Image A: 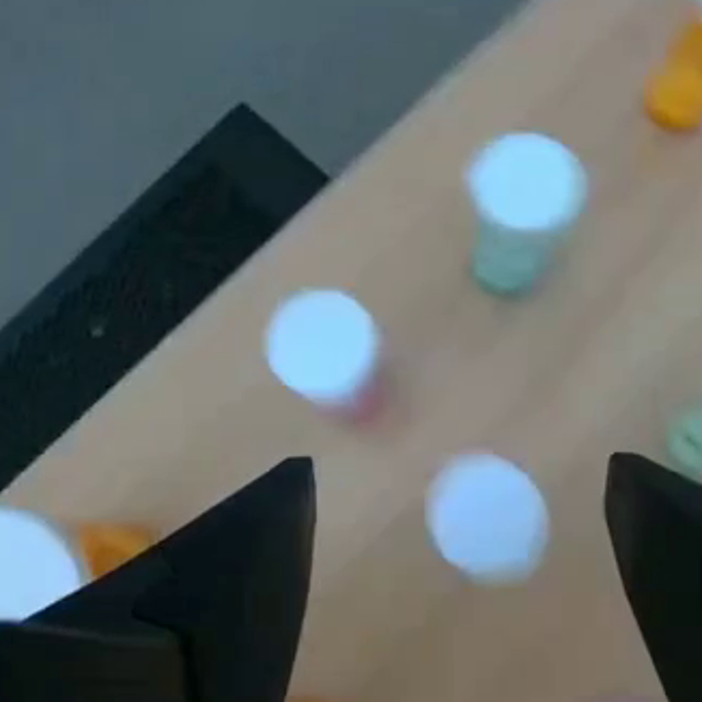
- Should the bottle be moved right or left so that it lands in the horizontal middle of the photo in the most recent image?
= left
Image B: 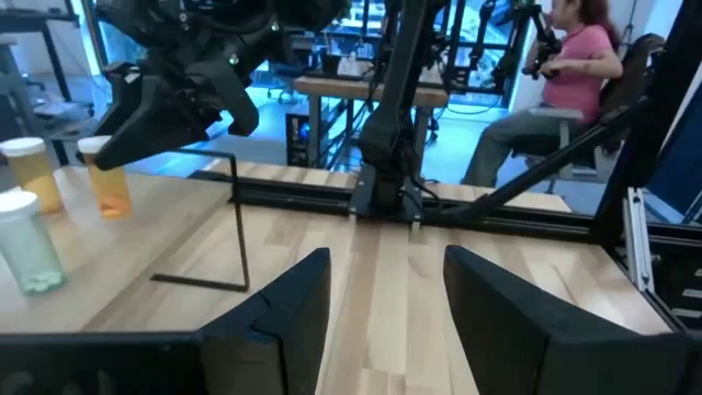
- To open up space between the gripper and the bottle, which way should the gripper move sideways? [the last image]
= right
